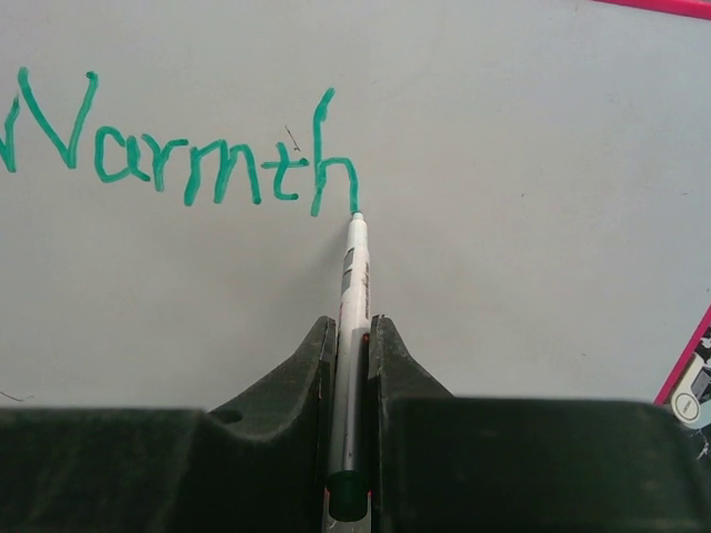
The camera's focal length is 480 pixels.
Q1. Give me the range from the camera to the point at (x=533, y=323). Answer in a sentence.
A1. The range from the camera to the point at (x=533, y=323) is 0.249 meters.

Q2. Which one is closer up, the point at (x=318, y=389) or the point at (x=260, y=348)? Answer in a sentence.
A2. Comparing the point at (x=318, y=389) and the point at (x=260, y=348), the smaller distance from the camera belongs to the point at (x=318, y=389).

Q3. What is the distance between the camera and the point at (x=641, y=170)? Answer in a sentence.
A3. The range from the camera to the point at (x=641, y=170) is 0.211 meters.

